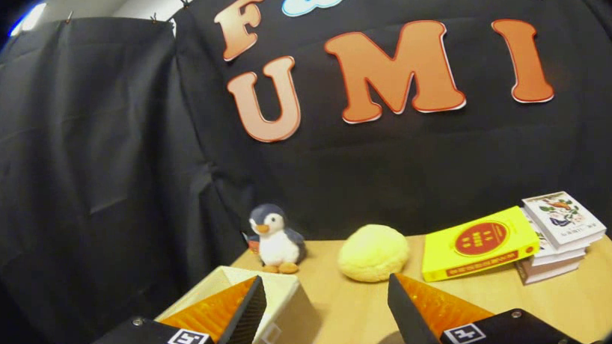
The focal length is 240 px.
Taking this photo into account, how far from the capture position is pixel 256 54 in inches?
31.55

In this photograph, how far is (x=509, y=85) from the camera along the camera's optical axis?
0.463m

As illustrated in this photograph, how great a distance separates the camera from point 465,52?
494mm

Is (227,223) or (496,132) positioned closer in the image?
(496,132)

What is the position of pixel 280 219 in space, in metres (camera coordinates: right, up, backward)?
(-0.070, -0.148, -0.659)

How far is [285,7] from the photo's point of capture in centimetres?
68.0

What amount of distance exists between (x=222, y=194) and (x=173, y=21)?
3.858ft

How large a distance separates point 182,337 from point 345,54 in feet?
2.552

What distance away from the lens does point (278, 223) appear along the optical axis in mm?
651

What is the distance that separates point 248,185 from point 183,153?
0.349 m

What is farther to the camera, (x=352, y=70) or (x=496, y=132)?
(x=352, y=70)

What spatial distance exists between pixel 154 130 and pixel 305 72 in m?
0.721

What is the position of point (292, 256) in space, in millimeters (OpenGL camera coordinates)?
(-40, -270, -652)

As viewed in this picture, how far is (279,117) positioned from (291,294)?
681mm

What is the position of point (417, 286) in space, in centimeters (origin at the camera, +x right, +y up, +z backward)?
(6.1, -7.4, -11.4)

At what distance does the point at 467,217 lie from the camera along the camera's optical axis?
0.643 m

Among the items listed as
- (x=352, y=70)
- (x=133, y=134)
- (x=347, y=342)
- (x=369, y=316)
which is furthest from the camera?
(x=133, y=134)

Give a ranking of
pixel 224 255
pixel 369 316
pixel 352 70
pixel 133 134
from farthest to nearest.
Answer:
pixel 224 255 → pixel 133 134 → pixel 352 70 → pixel 369 316

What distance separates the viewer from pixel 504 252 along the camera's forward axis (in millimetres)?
348

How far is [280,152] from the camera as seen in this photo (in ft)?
2.980

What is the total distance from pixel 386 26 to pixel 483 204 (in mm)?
682

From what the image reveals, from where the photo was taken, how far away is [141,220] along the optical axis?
80.0cm

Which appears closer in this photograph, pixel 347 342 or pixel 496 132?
pixel 347 342
